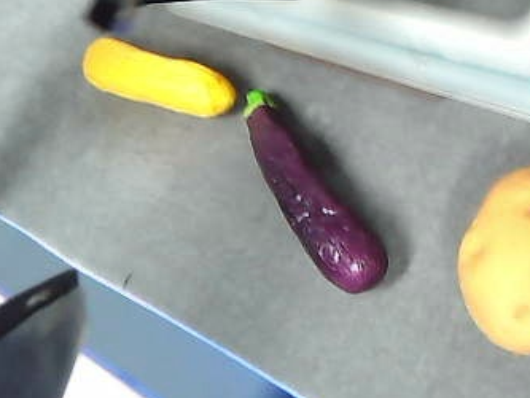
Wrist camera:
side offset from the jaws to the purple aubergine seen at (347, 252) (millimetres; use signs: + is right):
6
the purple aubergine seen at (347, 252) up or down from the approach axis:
down
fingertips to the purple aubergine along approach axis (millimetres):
232
